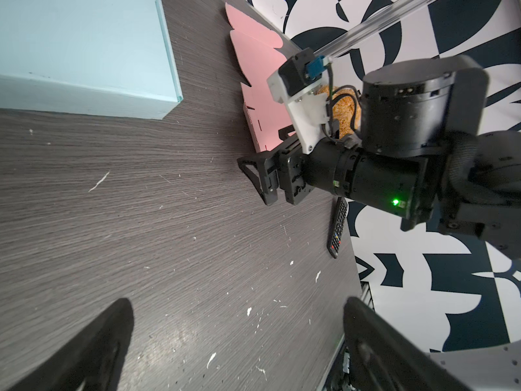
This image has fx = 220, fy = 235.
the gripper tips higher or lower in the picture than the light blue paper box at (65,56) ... lower
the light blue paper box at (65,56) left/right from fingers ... left: 11.7 cm
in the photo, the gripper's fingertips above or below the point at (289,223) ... below
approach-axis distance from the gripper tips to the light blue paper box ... 11.5 cm
